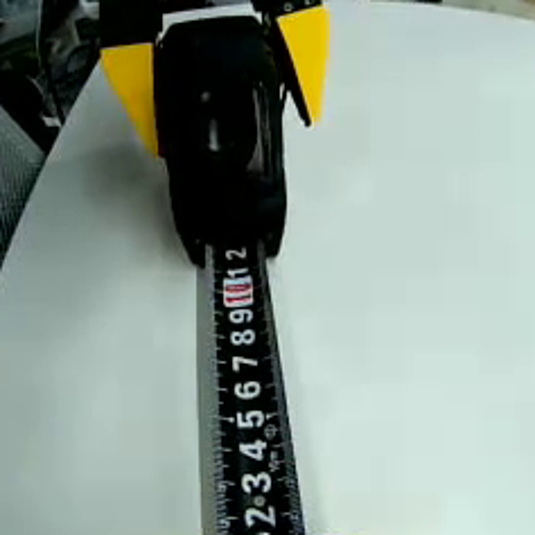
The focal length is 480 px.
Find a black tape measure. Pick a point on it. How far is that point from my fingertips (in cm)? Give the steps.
Where the fingertips would meet: at (281, 523), depth ≈ 12.5 cm
Black tape measure: at (258, 533), depth ≈ 11.5 cm
Forward = object depth − fingertip depth = 11.5 − 12.5 = -1.0 cm
Right of the fingertips ≈ -0.6 cm
Down from the fingertips ≈ -0.2 cm
Straight-line distance = √(forward² + right² + down²) = √((-1.0)² + (-0.6)² + (-0.2)²) = 1.2 cm
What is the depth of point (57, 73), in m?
1.13
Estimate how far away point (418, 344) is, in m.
0.17
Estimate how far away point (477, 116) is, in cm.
26.3
